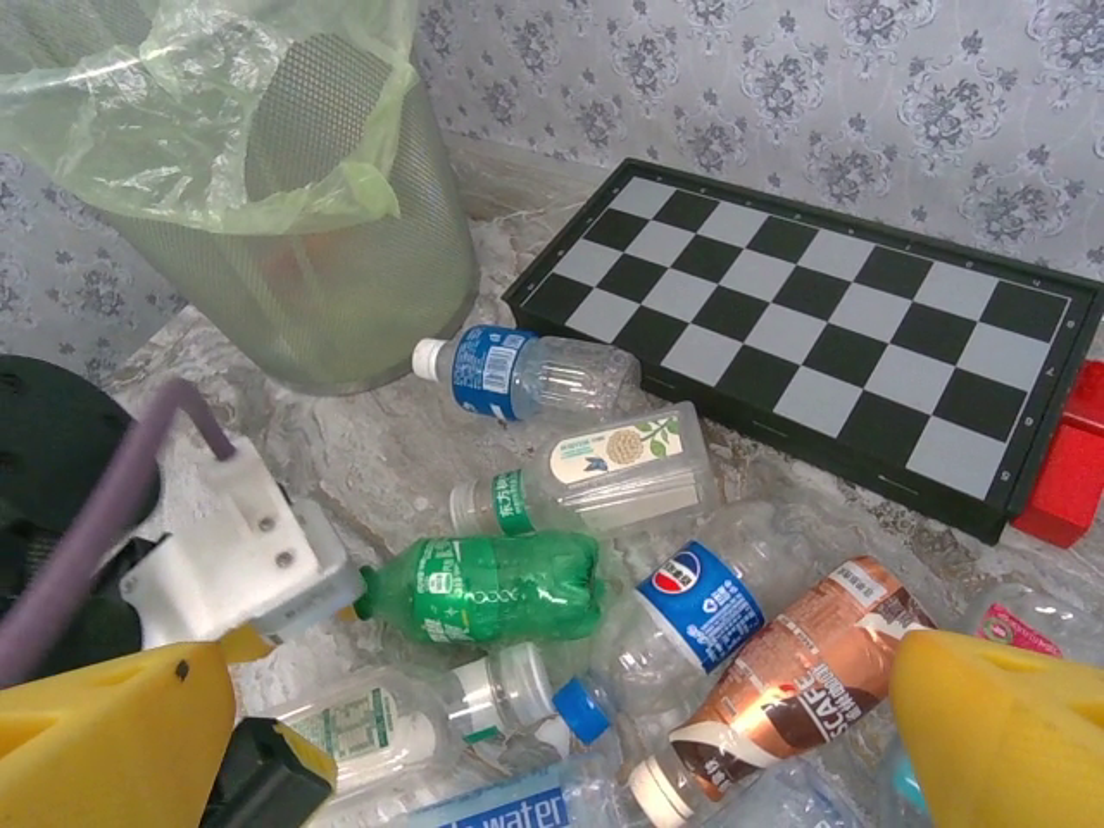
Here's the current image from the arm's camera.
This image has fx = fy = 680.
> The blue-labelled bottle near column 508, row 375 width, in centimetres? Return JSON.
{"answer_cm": 6}
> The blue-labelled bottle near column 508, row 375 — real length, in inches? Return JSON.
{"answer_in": 7}
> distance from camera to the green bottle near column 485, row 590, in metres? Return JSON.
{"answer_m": 0.37}
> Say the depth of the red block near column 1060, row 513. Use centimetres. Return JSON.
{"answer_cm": 35}
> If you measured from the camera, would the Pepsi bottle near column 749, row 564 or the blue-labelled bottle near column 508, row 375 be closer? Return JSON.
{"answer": "Pepsi bottle"}
